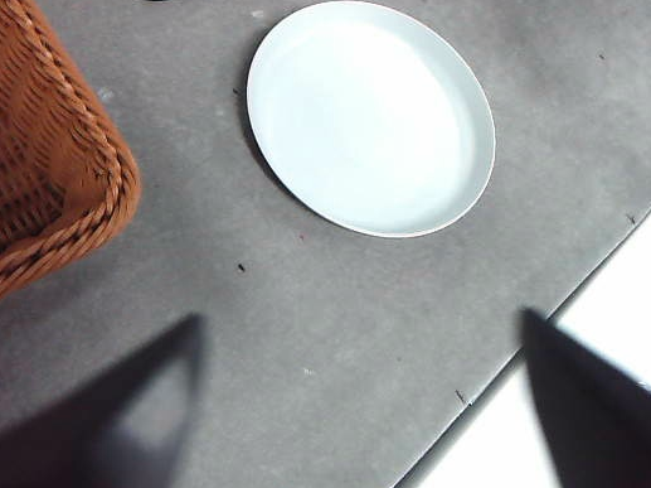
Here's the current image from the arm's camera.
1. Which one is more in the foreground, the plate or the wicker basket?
the wicker basket
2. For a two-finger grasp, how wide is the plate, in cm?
18.9 cm
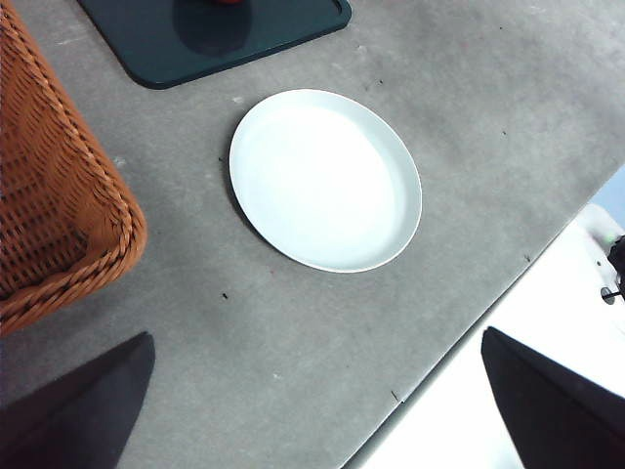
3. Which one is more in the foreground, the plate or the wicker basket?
the wicker basket
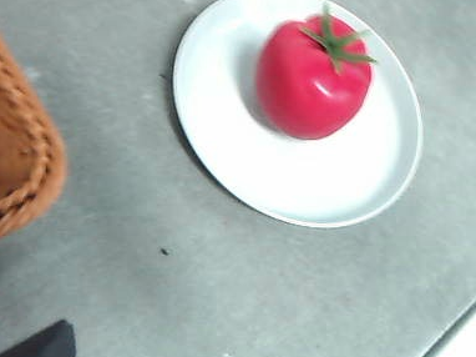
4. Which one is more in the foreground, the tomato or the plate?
the tomato
